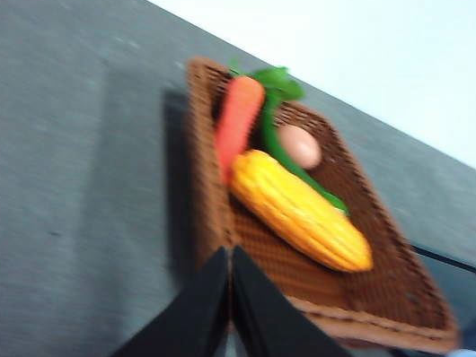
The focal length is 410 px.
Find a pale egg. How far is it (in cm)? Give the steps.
Location: (300, 145)
Edge pixels: (281, 126), (319, 164)
Size in the image = sqrt((319 - 281)**2 + (164 - 126)**2) = 54 px
Actual size ~ 5.8 cm
Distance from the camera = focal length * actual size / size in the image = 410 * 5.8 / 54 = 44.0 cm
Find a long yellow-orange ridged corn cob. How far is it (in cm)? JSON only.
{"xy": [300, 209], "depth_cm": 31.4}
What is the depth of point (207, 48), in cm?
65.8
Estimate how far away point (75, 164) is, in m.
0.297
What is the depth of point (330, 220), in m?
0.323
